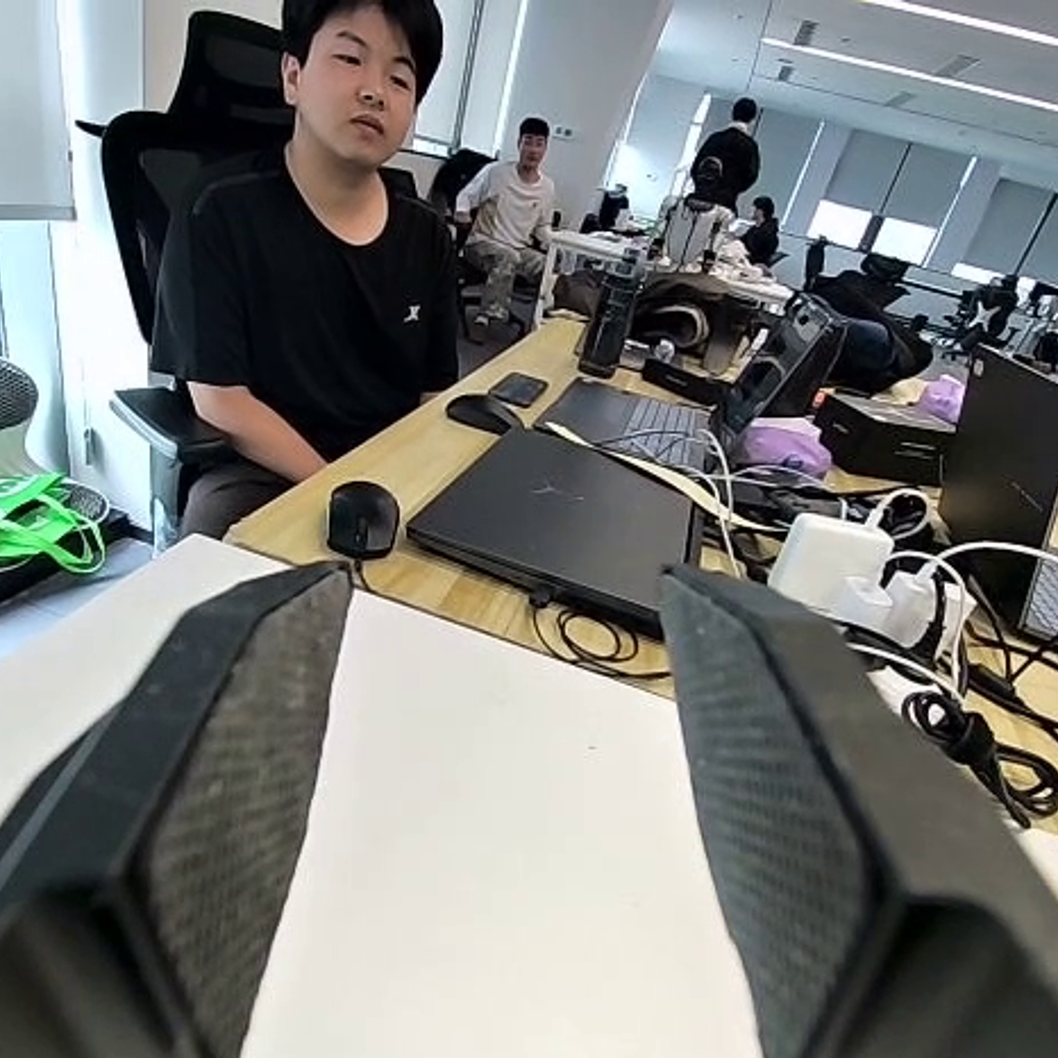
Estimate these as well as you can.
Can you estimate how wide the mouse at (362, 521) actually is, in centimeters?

5.7 cm.

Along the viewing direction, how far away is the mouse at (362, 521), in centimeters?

56.2 cm.

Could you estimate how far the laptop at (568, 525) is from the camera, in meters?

0.661 m.

